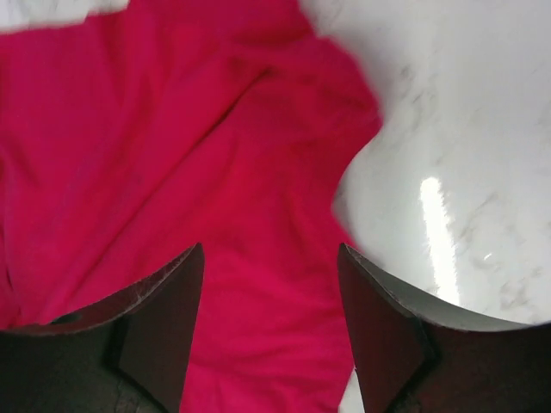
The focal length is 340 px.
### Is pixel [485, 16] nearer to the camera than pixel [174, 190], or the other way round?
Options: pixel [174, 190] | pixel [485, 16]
pixel [485, 16]

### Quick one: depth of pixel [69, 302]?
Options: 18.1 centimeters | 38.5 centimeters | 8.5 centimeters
38.5 centimeters

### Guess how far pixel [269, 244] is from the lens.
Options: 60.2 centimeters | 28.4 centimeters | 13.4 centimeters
28.4 centimeters

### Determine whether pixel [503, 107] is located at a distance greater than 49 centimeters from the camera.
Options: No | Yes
No

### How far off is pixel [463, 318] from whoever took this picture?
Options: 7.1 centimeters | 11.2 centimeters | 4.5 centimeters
7.1 centimeters

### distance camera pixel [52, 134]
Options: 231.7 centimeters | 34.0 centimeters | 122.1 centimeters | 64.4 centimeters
34.0 centimeters

